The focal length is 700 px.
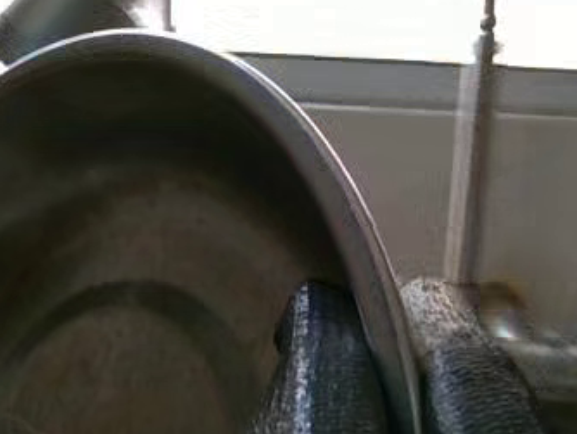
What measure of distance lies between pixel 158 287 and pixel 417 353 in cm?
8.6

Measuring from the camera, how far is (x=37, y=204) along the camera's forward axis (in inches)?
6.62

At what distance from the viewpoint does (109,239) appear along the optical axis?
16.4cm

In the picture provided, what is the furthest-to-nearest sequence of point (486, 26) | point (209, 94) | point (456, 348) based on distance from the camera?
point (486, 26) → point (209, 94) → point (456, 348)

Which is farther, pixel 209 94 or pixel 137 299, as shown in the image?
pixel 137 299

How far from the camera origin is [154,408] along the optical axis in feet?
0.469

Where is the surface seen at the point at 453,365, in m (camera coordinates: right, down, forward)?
(0.018, 0.016, 0.074)

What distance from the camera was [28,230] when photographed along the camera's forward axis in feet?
0.564

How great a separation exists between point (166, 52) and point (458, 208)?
325 mm

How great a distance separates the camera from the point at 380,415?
0.068m

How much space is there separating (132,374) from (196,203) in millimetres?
39

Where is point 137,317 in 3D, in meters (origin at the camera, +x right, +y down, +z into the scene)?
(-0.033, 0.022, 0.154)

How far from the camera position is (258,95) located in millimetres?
103

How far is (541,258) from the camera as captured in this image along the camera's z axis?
1.447ft

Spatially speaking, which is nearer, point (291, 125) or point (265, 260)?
point (291, 125)

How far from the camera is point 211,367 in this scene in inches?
5.44

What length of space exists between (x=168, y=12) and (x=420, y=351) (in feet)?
1.682

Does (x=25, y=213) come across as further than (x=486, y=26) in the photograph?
No

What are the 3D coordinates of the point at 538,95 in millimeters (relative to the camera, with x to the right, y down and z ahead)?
(160, -78, 449)

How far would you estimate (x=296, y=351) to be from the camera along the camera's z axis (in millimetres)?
76

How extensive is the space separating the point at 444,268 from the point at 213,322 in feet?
1.077

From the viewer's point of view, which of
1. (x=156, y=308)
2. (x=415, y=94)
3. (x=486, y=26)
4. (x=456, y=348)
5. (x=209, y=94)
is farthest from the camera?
(x=415, y=94)
